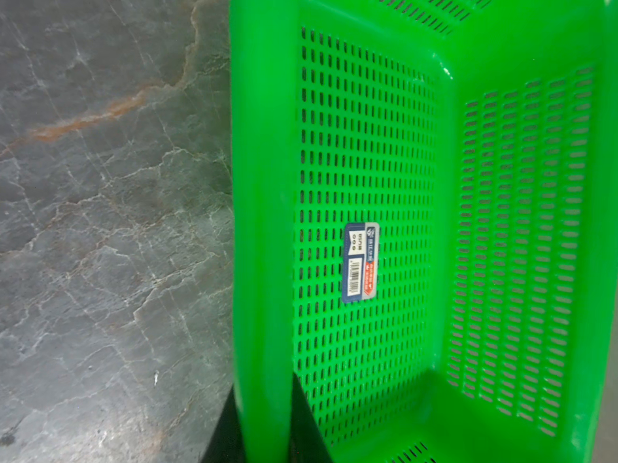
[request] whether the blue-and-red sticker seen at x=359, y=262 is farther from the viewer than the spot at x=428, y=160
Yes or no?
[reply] No
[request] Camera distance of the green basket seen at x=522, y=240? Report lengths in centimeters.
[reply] 21.1 cm
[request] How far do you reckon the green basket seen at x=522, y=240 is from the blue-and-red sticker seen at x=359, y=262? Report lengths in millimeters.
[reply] 117 mm
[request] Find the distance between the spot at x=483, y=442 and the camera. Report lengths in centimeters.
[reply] 22.1 cm
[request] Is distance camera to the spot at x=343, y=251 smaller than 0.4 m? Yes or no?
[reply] Yes
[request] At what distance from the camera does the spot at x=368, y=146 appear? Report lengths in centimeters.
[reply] 19.4 cm
